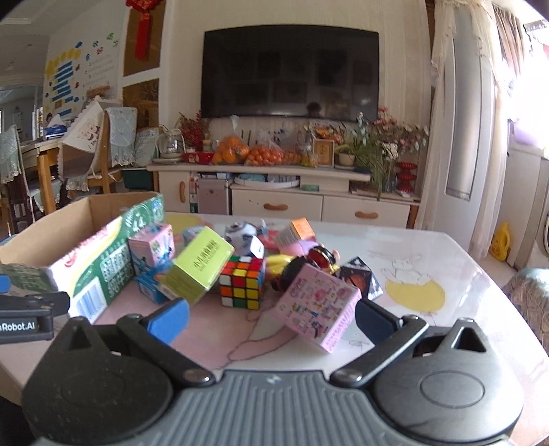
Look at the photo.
Operator: please estimate depth for the spot at pixel [441, 249]
In metres, please.
Robot: roughly 0.49 m
Operator: Any idea how far the spot at pixel [228, 191] is from the spot at pixel [417, 192]? In metres, please.
Robot: roughly 1.16 m
Operator: Is the spot at pixel [113, 119] or the spot at pixel [76, 307] the nearer one?
Robot: the spot at pixel [76, 307]
Operator: Compute the depth of the spot at pixel [228, 191] in camera coordinates. In metres, please.
Robot: roughly 1.45 m
Operator: Does the gap between the lens and the spot at pixel [202, 118] exceed 3 m?
Robot: no
Operator: What's the range from the camera to the spot at pixel [419, 211]? In metres, please.
Robot: roughly 1.29 m
